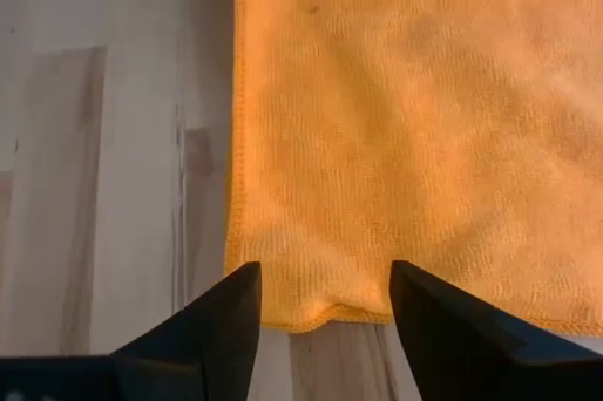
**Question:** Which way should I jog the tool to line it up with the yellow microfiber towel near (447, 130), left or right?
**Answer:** right

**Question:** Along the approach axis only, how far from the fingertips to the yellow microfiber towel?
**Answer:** 8.4 centimeters

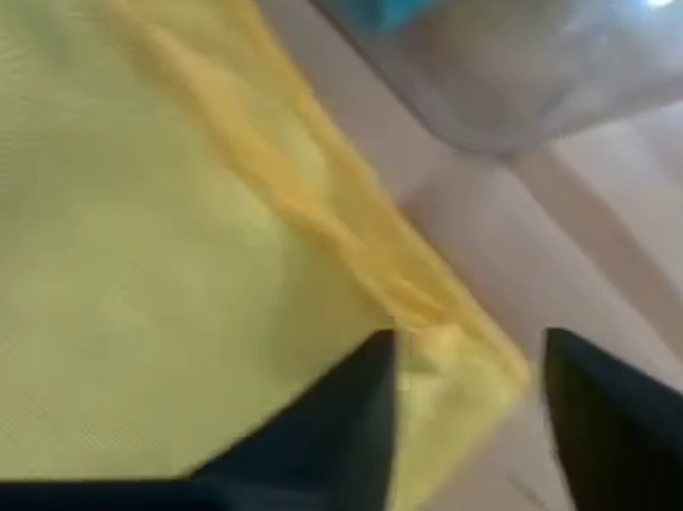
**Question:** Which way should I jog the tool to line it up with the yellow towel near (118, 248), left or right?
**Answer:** left

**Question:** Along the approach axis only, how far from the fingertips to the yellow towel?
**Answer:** 3.2 centimeters

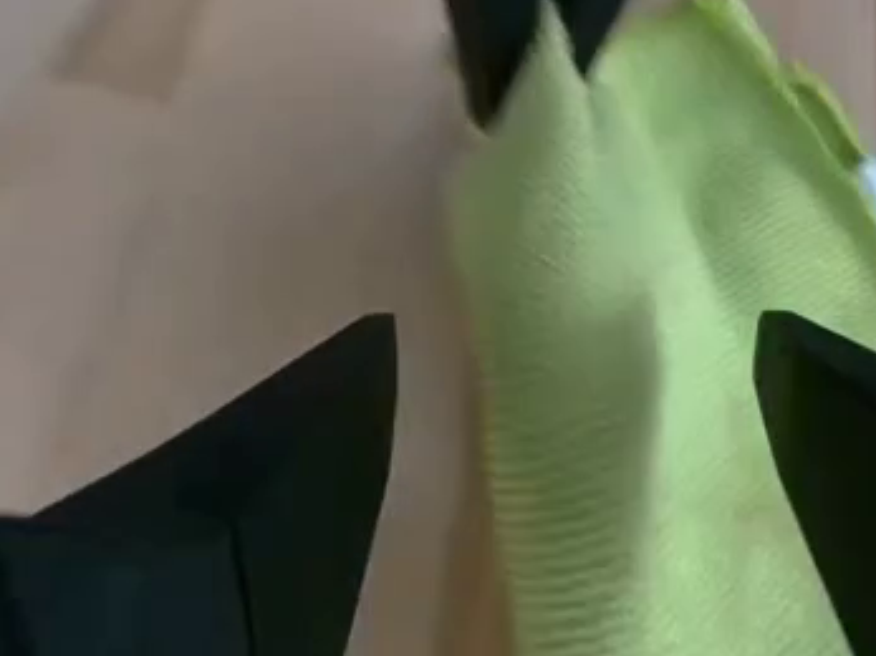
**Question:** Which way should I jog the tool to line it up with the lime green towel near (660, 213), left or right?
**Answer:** right

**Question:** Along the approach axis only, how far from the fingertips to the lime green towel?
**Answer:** 8.0 centimeters

